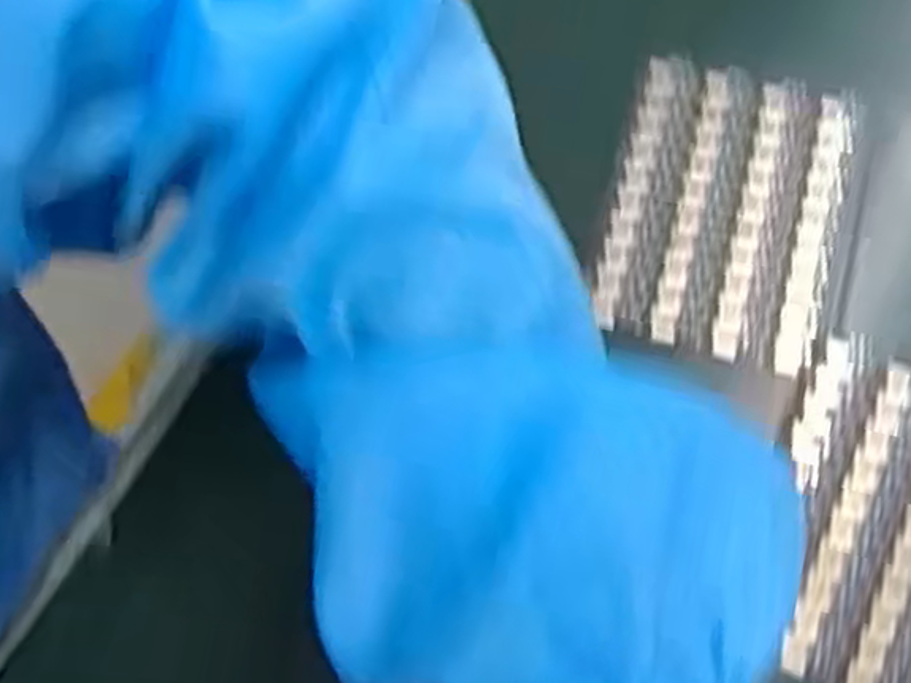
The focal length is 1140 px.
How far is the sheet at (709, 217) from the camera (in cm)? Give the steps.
Opposite edges: (738, 68), (673, 352)
Actual size ≈ 9.6 cm
Apparent size = √((738 - 673)² + (352 - 68)²) = 291 px
Distance = focal length · actual size / apparent size = 1140 · 9.6 / 291 = 37.6 cm
